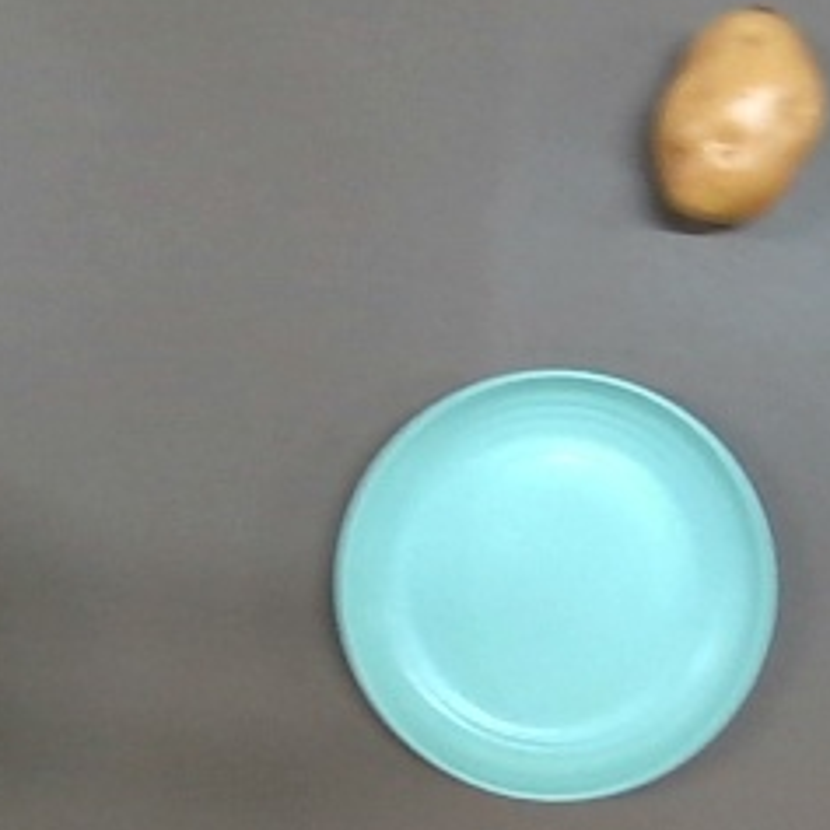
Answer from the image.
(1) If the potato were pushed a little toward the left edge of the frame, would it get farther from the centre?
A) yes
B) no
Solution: B)
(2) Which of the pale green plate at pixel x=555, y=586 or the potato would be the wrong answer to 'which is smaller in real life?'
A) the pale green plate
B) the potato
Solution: A)
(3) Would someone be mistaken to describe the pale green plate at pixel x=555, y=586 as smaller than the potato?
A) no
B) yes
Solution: B)
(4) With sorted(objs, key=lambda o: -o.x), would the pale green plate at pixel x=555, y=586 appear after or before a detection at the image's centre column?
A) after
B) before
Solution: B)
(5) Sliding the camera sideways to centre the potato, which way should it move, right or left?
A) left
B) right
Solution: B)
